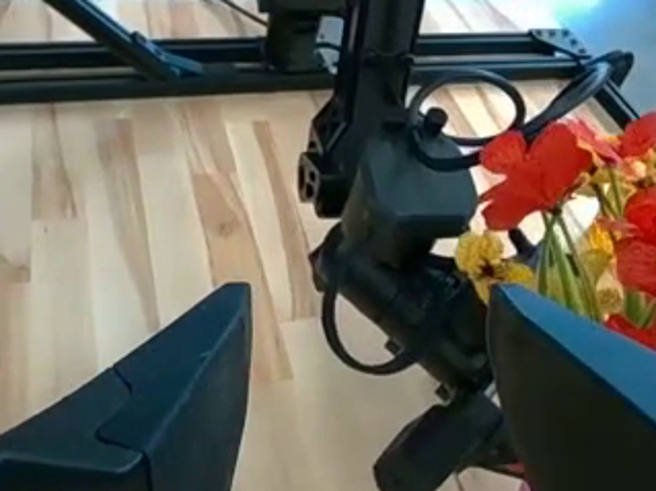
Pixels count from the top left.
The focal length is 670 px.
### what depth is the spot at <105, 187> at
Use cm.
About 58.0 centimeters.

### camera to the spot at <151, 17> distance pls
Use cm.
About 75.4 centimeters.

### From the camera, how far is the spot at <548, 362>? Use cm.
About 8.7 centimeters.

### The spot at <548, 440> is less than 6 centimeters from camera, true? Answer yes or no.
No.

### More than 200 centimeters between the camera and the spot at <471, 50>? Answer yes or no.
No.

